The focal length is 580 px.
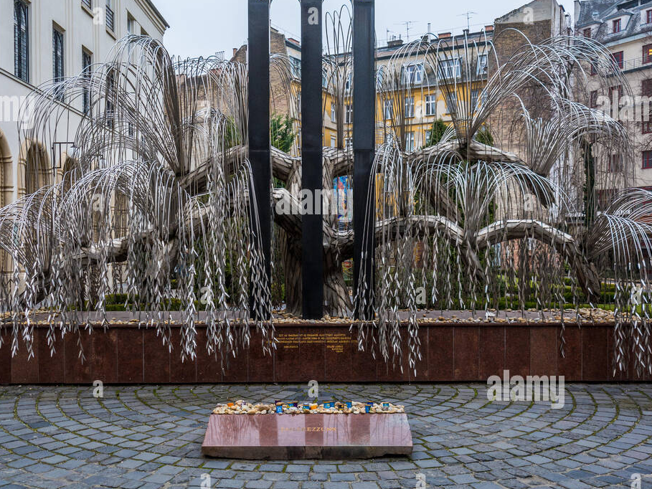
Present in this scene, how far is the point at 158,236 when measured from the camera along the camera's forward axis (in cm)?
737

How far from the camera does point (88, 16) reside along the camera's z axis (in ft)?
73.6

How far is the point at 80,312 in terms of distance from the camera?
7.63 metres

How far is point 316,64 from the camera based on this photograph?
27.4 ft

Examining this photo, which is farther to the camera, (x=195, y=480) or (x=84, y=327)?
(x=84, y=327)

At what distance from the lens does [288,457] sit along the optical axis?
4930 mm

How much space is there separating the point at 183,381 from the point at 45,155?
12.6 feet

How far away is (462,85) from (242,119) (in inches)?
128

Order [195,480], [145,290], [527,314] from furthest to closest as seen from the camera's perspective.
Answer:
[527,314], [145,290], [195,480]

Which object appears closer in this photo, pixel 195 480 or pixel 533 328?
pixel 195 480

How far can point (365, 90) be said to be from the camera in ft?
27.0

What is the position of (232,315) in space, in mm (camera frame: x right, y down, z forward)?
(-1330, 997, 8161)

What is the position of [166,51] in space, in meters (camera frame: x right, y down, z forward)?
(-2.22, -2.68, 7.93)

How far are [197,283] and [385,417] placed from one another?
12.5 feet

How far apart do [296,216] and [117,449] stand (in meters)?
4.42

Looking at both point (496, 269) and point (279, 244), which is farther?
point (279, 244)

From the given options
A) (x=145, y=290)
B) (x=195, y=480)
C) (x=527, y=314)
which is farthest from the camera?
(x=527, y=314)

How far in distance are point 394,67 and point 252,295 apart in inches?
158

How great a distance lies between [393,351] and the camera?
24.9 feet

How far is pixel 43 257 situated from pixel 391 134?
197 inches

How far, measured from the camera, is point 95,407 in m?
6.54

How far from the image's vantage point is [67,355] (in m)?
7.47

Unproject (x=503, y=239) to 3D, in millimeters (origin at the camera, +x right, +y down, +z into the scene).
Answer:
(2396, -65, 7871)
